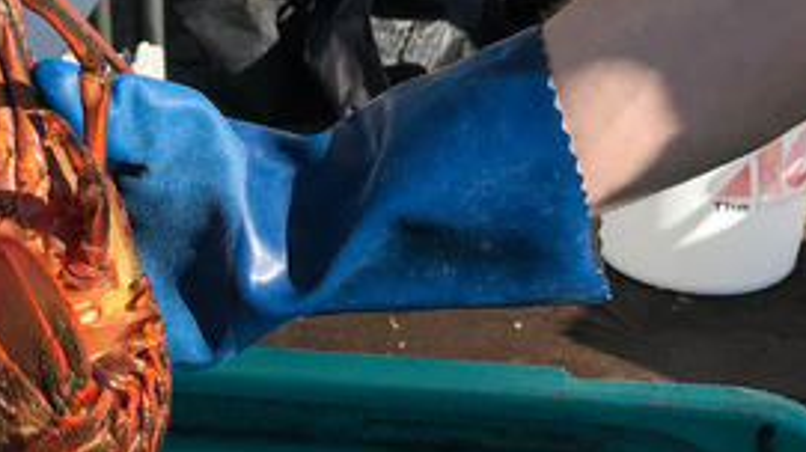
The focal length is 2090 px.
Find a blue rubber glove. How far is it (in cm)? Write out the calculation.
Position in the image: (349, 203)
Opposite edges: (129, 209), (581, 191)
Apparent span = sqrt((581 - 129)**2 + (209 - 191)**2) = 452 px
Physical span ~ 21.9 cm
Depth = focal length * physical span / apparent span = 2090 * 21.9 / 452 = 101.3 cm
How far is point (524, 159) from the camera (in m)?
0.973
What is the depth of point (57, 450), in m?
0.967
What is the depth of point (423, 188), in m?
0.988
